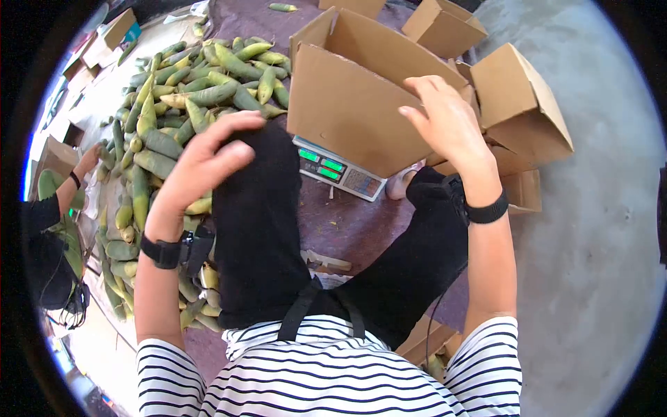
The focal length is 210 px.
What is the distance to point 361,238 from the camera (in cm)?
73.0

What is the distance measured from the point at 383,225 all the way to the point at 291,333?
53.1 cm

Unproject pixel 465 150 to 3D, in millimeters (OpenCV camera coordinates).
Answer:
(123, -70, 195)

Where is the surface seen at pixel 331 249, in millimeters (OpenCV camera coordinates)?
(-59, 109, 708)

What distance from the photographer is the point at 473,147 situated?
0.192 m

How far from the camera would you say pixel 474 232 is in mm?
226

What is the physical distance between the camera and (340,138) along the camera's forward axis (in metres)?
0.539

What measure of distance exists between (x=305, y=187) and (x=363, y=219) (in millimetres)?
221

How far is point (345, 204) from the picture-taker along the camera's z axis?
0.717m

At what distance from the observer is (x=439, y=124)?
0.205 meters

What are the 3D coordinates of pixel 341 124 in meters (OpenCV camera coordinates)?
(-0.018, -0.217, 0.473)

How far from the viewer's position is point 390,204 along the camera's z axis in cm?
74.5

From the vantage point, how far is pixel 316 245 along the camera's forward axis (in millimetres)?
695

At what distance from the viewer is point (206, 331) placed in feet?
1.922
